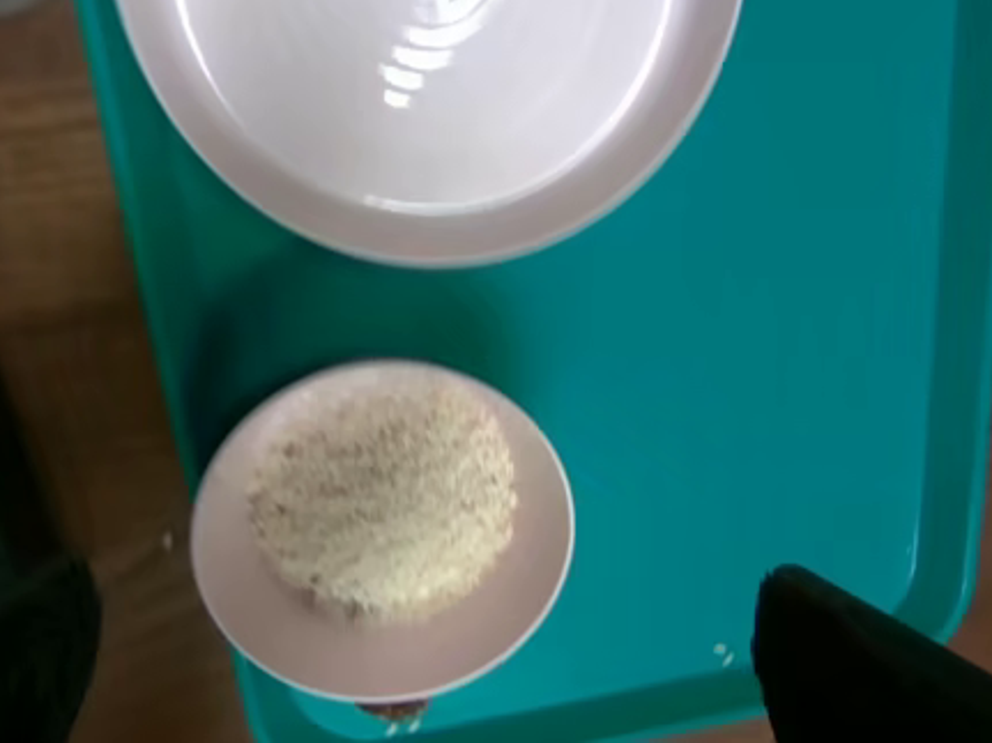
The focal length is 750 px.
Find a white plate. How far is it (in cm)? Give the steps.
Location: (431, 74)
Edges: (155, 90), (707, 90)
Size in pixels = 707 − 155 = 552 px
Actual size ≈ 17.0 cm
Depth = focal length × actual size ÷ size in pixels = 750 × 17.0 ÷ 552 = 23.1 cm
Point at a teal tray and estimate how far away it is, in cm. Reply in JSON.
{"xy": [737, 343], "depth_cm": 28.4}
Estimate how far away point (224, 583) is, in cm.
24.3
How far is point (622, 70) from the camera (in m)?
0.24
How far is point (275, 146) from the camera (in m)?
0.24
